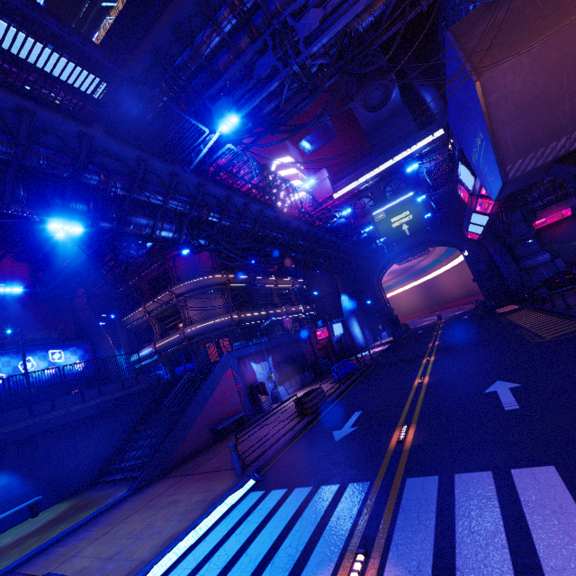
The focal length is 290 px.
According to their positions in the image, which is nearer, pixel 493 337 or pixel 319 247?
pixel 493 337

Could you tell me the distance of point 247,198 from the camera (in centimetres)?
1675

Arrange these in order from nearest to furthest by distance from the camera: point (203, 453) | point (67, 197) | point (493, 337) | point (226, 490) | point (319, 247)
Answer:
1. point (226, 490)
2. point (67, 197)
3. point (203, 453)
4. point (493, 337)
5. point (319, 247)

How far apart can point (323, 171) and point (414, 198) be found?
56.0 ft

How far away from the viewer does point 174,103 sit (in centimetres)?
1565

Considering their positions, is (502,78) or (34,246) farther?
(34,246)

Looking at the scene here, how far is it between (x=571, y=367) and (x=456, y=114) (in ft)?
44.7

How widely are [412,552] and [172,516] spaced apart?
24.0 feet

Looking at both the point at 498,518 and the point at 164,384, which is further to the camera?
the point at 164,384

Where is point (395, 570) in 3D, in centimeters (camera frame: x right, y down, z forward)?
(165, 433, 442)

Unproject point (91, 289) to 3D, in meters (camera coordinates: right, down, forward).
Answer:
(-21.94, 0.15, 32.12)

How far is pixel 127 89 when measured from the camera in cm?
1475

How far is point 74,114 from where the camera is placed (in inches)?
354

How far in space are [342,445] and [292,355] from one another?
16353mm

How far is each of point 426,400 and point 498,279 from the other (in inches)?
1332

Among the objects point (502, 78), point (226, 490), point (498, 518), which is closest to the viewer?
point (498, 518)

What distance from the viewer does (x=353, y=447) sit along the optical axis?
9398mm

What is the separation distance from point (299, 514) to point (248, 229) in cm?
1328

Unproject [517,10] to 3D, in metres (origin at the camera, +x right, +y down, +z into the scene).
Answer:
(8.67, -10.51, 10.90)

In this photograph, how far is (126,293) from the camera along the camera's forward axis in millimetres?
35625

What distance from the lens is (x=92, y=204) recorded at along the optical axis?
35.2ft

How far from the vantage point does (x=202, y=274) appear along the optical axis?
30.3 meters

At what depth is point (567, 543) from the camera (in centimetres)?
389
